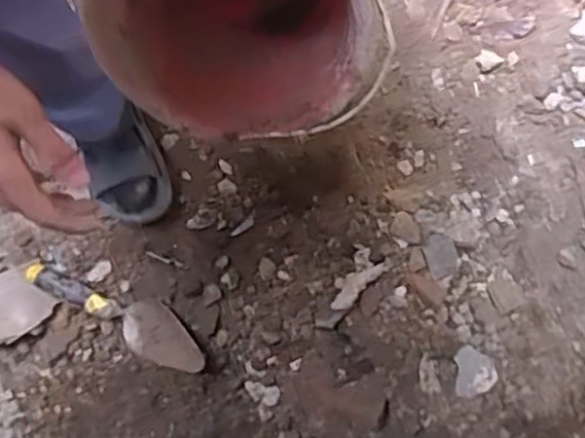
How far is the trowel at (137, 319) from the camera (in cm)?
90.3
